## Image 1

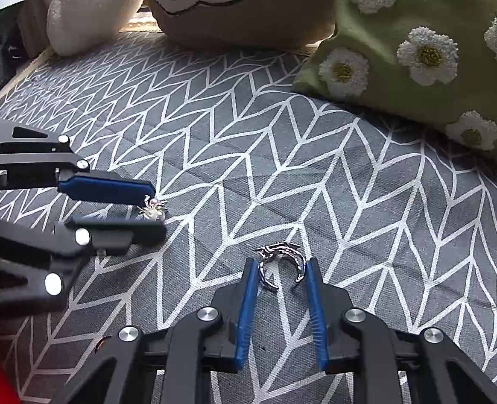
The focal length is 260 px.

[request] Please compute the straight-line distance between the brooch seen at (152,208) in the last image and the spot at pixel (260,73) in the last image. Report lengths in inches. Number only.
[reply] 6.6
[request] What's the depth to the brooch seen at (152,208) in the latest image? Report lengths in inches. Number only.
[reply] 6.0
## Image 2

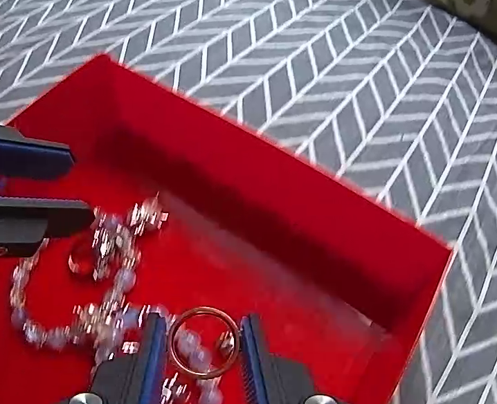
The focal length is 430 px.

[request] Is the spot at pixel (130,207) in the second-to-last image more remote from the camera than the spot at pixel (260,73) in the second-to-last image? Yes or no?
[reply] no
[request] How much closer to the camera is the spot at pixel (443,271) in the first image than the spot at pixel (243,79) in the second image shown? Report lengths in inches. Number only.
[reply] 6.9
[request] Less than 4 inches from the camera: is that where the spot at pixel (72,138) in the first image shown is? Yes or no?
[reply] no
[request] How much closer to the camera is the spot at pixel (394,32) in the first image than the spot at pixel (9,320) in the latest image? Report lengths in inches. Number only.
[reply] 1.6
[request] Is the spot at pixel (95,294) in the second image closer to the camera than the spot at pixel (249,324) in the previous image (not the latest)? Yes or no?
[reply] no
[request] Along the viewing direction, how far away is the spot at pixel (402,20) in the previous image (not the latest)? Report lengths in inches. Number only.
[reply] 5.2
